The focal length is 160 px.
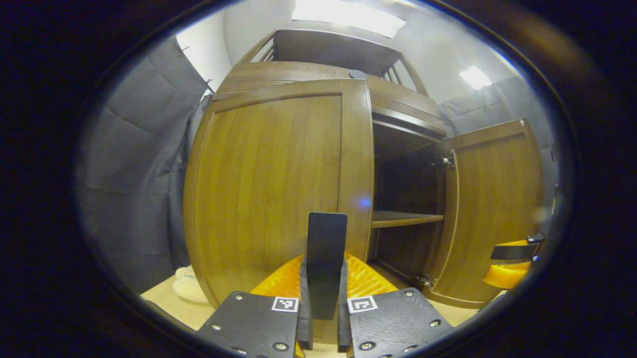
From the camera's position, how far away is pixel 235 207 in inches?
5.80

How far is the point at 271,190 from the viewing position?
0.146 m

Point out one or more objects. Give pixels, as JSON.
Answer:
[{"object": "upright handle", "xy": [326, 248]}]
